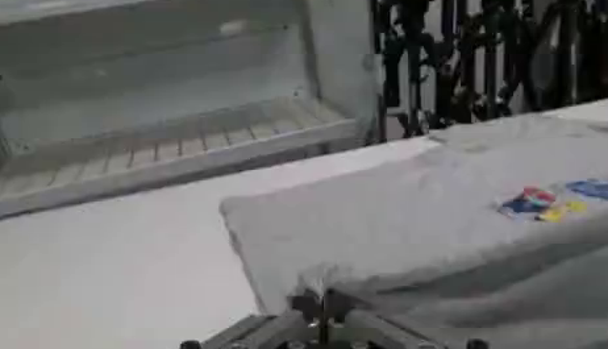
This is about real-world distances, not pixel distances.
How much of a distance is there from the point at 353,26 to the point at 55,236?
742 mm

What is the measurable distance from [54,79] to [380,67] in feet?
2.92

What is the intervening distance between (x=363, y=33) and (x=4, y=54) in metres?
0.94

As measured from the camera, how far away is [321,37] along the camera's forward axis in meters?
1.20

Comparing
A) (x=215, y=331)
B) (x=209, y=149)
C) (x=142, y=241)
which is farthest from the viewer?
(x=209, y=149)

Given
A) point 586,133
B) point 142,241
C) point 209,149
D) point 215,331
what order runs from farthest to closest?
point 209,149, point 586,133, point 142,241, point 215,331

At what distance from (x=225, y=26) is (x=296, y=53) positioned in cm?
22.7

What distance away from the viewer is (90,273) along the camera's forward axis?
1.432ft

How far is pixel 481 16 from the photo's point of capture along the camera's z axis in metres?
1.28

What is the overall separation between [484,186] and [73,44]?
1140 mm

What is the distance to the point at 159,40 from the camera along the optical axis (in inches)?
48.90

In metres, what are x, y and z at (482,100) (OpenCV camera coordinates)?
(0.520, -0.214, 1.292)

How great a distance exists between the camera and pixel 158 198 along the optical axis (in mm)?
604

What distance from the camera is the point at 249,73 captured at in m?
1.34

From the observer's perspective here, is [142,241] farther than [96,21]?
No

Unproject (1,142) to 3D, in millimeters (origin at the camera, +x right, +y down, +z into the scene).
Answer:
(-841, -88, 1185)

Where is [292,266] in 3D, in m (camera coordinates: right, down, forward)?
(-0.010, 0.084, 0.393)

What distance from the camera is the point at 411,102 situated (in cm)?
122.7

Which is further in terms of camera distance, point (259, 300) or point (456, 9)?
point (456, 9)

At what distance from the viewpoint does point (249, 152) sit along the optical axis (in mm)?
994

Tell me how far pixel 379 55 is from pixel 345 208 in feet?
1.73

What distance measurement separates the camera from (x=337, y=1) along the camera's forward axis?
104.6 centimetres

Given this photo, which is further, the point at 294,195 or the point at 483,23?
the point at 483,23
